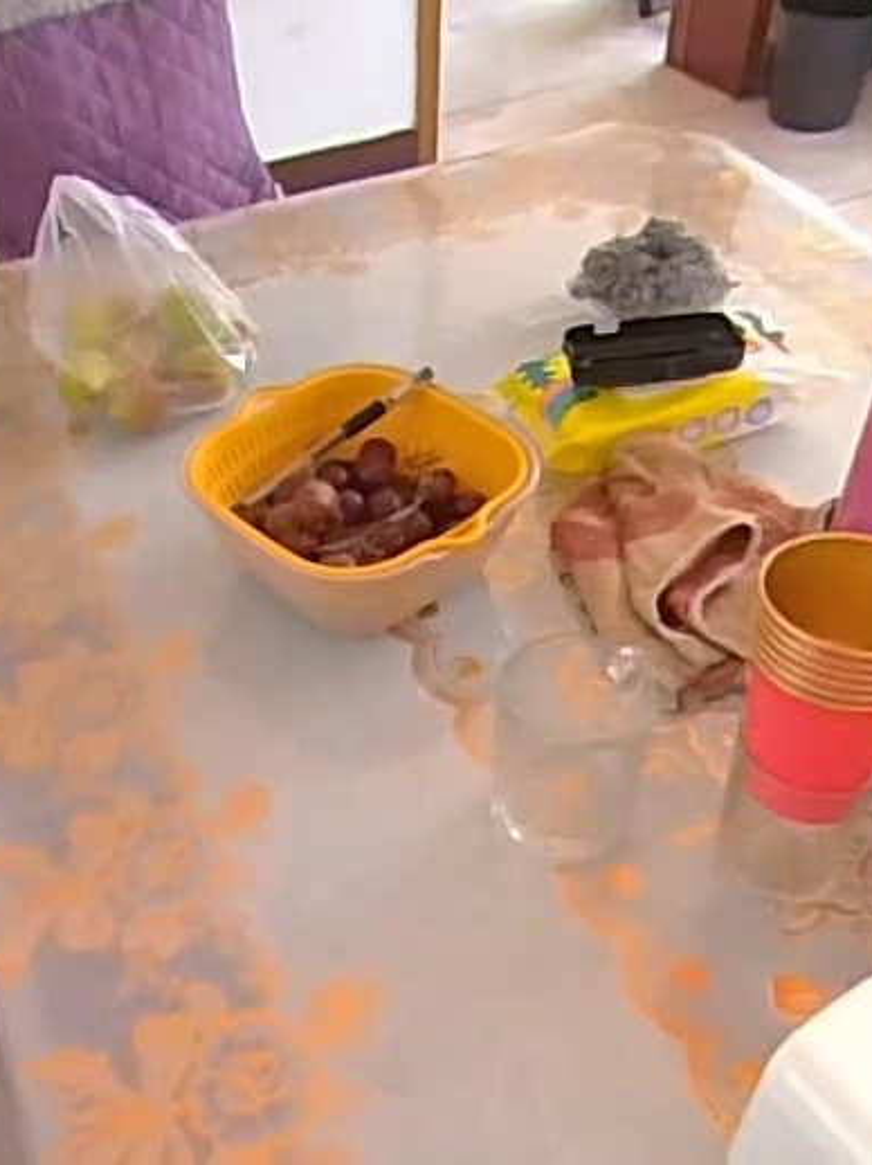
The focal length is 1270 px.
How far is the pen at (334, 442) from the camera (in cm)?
77.2
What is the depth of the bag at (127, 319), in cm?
88.4
